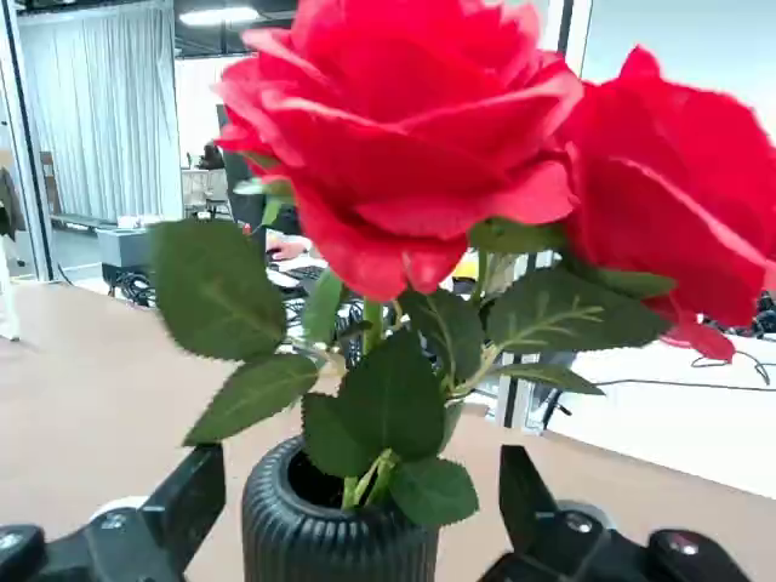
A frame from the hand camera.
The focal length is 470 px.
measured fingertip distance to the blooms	9.6 centimeters
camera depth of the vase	17.7 centimeters
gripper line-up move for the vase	1.5 centimeters left / 4.3 centimeters down
